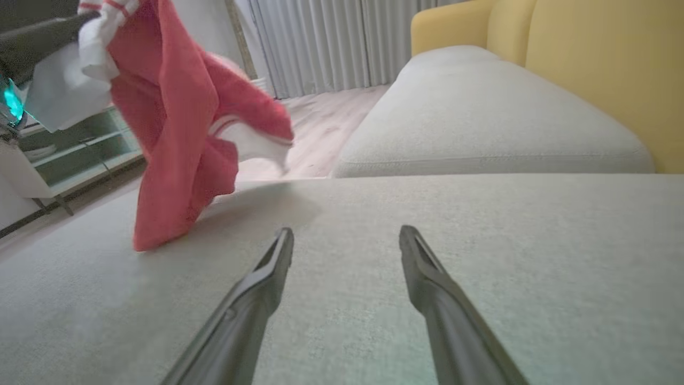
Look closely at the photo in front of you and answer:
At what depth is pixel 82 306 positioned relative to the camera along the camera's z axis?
23.1 cm

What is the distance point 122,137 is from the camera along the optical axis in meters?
1.755

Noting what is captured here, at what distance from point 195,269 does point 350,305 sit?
0.155 metres

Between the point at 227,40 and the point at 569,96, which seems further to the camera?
the point at 227,40

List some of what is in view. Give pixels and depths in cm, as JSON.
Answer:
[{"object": "garment", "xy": [176, 134], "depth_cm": 24.1}, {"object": "grey cushion", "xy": [481, 241], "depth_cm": 20.6}]

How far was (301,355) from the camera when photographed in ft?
0.507

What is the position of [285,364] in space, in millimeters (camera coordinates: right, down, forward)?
(-33, 88, 152)

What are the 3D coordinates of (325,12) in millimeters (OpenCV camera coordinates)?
(-206, -2429, 3118)

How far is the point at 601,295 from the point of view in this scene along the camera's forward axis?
0.151 meters

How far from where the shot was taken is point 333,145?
167.6 cm

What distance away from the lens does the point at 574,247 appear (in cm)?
18.6

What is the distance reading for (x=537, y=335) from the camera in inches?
5.51

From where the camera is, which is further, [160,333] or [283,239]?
[160,333]

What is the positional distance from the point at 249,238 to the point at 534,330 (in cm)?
23.9

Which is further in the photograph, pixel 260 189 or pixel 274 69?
pixel 274 69

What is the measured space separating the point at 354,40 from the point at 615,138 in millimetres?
3438

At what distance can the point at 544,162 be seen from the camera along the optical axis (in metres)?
0.413

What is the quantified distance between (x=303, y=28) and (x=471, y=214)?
388.9 cm
